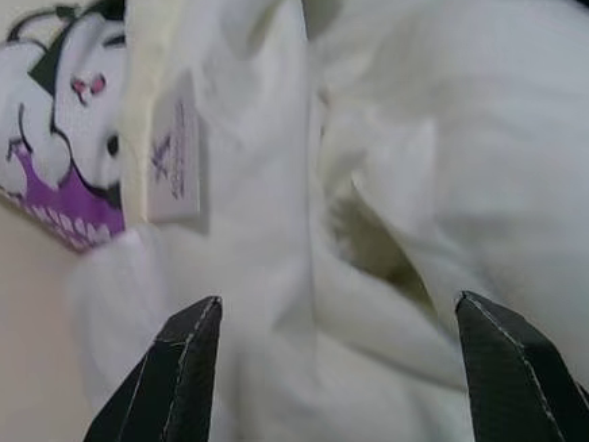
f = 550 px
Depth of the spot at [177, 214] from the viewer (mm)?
180 millimetres
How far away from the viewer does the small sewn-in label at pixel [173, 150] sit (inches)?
7.0 inches
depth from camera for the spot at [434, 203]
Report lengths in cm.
15.4 centimetres
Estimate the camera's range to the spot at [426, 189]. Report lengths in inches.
6.2 inches
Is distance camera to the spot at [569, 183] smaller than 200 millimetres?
yes
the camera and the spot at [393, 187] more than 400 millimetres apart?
no
